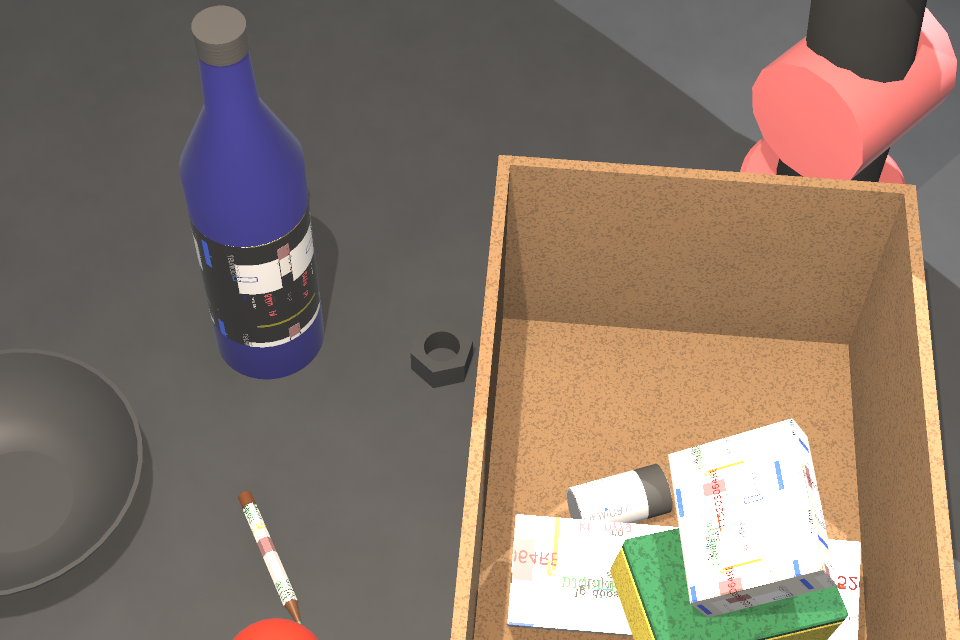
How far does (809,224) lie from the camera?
39.48 inches

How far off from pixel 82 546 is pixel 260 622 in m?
0.141

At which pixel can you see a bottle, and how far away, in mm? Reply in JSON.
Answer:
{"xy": [249, 212], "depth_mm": 938}

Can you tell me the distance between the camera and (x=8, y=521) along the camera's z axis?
3.336 ft

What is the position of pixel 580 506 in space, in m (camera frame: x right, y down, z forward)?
(0.064, 0.118, 0.994)

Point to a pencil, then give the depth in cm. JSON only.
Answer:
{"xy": [269, 554], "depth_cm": 100.1}

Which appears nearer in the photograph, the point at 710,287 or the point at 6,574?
the point at 6,574

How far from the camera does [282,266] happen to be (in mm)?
991

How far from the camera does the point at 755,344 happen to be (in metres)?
1.106

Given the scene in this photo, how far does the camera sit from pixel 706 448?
883mm

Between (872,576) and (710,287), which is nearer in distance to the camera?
(872,576)

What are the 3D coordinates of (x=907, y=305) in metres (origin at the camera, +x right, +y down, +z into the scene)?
(0.256, -0.009, 0.940)

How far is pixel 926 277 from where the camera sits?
1.146 meters

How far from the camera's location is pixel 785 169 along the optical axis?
1124 mm

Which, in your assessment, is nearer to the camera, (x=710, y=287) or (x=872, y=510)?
(x=872, y=510)

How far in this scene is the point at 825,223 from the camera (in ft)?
3.283

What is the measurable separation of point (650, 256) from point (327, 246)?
0.252m

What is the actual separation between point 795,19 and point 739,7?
0.047m

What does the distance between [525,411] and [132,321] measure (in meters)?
0.288
